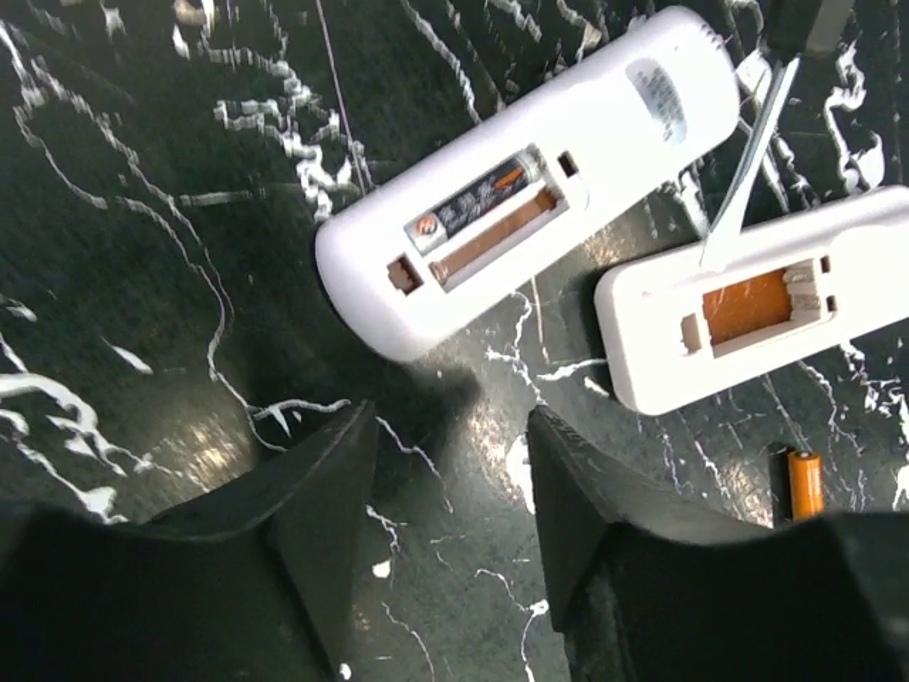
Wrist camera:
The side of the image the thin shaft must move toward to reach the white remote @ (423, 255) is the left.
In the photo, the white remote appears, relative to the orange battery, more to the left.
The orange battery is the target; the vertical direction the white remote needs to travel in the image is down.
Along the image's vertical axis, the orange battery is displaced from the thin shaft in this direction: down.
